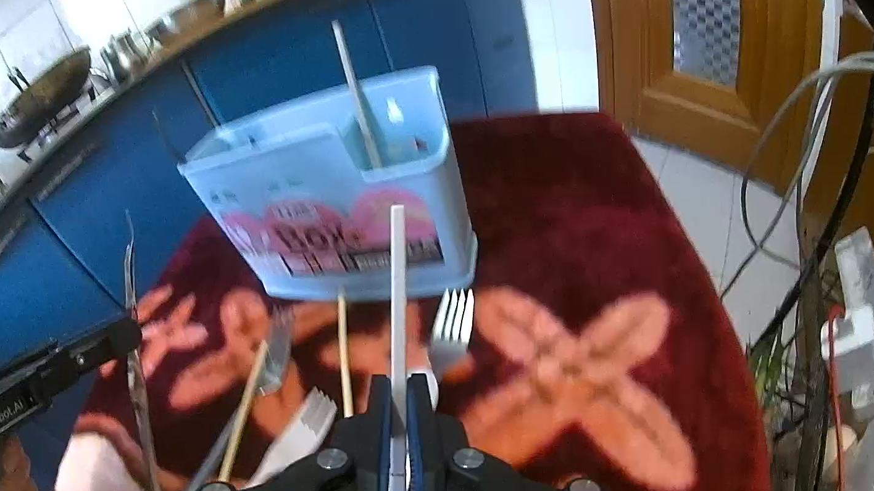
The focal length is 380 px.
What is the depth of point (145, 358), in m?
0.314
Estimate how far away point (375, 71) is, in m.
0.846
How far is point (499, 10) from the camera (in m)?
1.045
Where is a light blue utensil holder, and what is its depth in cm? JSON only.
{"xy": [286, 179], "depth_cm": 21.9}
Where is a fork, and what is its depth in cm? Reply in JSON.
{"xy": [453, 319], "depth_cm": 25.5}
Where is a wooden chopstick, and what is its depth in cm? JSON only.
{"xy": [262, 352], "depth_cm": 27.9}
